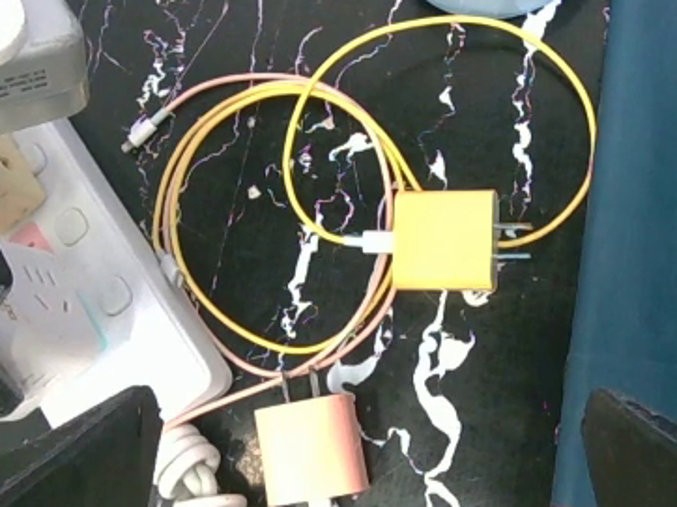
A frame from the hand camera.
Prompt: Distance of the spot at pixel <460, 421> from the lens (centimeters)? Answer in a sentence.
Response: The depth of the spot at pixel <460, 421> is 31.5 centimeters.

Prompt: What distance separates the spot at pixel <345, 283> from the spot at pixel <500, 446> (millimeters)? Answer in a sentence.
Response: The spot at pixel <345, 283> and the spot at pixel <500, 446> sit about 101 millimeters from each other.

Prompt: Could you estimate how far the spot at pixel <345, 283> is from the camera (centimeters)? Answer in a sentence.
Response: The spot at pixel <345, 283> is at a depth of 34.2 centimeters.

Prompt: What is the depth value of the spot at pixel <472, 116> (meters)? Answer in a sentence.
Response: Relative to the camera, the spot at pixel <472, 116> sits at a depth of 0.342 meters.

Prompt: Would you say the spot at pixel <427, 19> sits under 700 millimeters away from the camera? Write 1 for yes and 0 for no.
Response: 1

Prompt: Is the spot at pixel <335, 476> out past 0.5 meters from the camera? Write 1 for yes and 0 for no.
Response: 0

